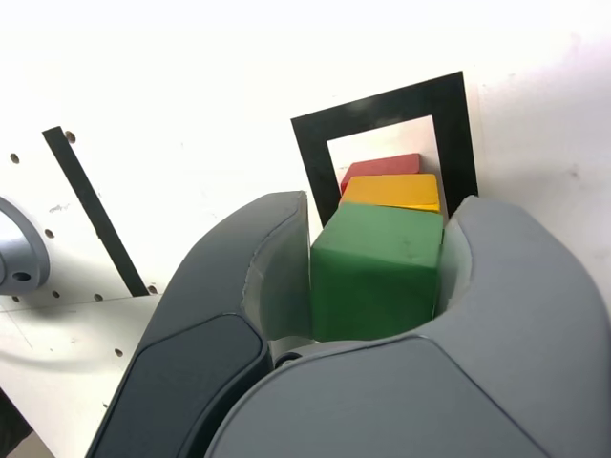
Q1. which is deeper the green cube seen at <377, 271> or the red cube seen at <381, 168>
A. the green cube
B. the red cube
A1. B

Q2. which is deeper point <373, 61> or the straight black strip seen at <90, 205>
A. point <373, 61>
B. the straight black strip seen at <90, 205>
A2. B

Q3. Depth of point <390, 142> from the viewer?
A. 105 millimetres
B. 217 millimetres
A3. B

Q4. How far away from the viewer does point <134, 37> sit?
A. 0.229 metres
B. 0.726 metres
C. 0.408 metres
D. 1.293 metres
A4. A

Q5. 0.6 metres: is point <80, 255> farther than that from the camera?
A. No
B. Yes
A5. A

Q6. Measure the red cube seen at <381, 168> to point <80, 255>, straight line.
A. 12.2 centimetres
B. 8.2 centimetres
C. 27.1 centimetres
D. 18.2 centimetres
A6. C

